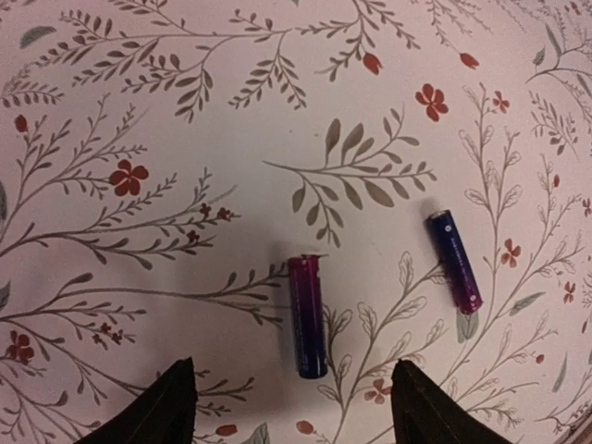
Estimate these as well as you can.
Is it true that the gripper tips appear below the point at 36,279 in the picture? Yes.
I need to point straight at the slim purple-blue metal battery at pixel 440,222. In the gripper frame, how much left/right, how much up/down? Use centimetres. Right 5.5 centimetres, up 3.8 centimetres.
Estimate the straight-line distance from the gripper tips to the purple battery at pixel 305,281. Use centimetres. About 3.2 centimetres.
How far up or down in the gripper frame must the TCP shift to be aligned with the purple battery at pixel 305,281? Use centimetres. Up 2.4 centimetres.
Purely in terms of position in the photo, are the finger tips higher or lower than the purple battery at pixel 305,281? Lower.
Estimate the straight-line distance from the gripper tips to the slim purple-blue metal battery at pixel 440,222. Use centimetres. About 7.7 centimetres.
